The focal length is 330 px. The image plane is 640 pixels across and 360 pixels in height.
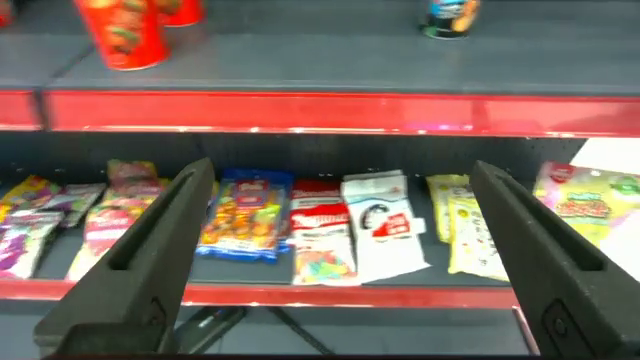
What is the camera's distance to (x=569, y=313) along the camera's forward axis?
77 mm

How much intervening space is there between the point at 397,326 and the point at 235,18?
873mm

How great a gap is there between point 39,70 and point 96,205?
0.46m

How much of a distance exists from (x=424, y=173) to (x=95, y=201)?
774 millimetres

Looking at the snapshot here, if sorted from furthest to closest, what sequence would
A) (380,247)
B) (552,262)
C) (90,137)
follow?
(90,137) > (380,247) > (552,262)

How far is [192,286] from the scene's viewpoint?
61.1 cm

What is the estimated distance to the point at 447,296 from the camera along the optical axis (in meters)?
0.63

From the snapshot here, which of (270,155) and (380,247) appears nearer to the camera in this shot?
(380,247)

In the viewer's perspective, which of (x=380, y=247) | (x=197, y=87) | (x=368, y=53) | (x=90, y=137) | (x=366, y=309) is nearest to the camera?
(x=197, y=87)

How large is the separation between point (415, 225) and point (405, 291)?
134mm

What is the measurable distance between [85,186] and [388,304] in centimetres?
74.6

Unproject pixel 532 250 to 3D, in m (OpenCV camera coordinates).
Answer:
(0.060, 0.018, 0.092)

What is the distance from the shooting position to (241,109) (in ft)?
1.07

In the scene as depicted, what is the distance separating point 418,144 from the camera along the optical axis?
0.73 m

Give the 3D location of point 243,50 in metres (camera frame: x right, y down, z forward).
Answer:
(-0.090, -0.162, 0.391)

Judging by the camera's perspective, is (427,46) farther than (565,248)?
Yes

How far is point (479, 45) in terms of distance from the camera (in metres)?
0.40

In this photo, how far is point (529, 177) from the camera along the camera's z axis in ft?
2.61

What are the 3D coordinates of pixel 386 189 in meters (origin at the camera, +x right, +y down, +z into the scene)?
(0.146, 0.007, 0.713)

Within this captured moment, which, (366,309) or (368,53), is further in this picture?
(366,309)

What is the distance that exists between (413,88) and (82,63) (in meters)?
0.37

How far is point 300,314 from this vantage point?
959 mm

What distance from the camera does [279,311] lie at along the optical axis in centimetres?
96.3
